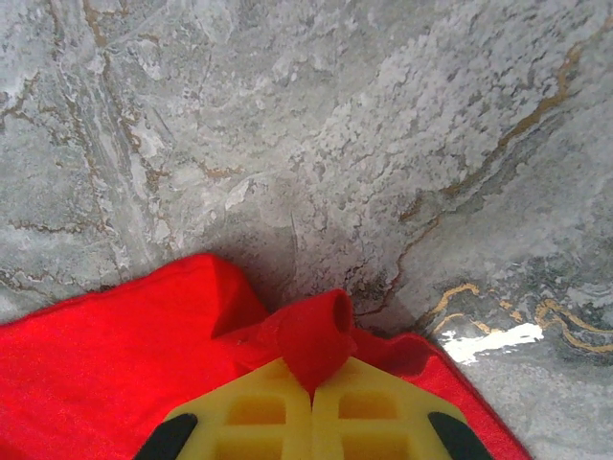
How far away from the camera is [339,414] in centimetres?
6.7

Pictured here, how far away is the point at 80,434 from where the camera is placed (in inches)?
10.18

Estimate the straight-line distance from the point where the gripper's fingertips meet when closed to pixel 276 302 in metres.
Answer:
0.048

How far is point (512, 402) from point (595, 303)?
41mm

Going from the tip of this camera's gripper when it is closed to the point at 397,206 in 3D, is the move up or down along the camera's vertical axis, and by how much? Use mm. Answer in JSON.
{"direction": "up", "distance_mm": 42}

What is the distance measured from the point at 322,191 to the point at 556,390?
0.089 metres

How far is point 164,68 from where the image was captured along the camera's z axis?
12.1 centimetres

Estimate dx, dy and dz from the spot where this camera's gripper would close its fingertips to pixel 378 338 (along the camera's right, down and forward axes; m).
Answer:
(0.021, -0.001, 0.024)

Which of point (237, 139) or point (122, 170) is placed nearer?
point (237, 139)

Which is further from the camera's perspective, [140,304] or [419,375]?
[140,304]

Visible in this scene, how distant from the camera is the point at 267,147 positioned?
0.116 metres

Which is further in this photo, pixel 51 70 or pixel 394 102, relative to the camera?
pixel 51 70

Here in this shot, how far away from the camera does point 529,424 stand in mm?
114

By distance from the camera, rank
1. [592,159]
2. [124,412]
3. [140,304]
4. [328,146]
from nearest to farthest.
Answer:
1. [592,159]
2. [328,146]
3. [140,304]
4. [124,412]

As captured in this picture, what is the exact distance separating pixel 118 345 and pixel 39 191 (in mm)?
86

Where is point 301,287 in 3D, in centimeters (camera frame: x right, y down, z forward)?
(-0.2, 2.0, 13.1)

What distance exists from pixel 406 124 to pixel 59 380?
26.9cm

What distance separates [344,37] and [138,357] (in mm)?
180

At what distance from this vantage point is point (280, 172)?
11.7 cm

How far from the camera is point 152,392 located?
7.85 inches

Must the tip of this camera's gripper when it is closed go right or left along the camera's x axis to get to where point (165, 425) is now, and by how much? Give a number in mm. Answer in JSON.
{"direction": "left", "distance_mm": 24}

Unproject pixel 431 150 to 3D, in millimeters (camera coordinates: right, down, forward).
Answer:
(32, -21, 97)

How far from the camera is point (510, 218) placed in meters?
0.095

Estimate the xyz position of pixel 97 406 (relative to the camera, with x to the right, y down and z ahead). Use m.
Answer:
(-0.133, 0.112, 0.234)

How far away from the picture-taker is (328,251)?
0.397ft

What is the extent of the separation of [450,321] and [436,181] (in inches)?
1.71

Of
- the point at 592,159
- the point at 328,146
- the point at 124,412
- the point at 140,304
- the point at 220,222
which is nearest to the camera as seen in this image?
the point at 592,159
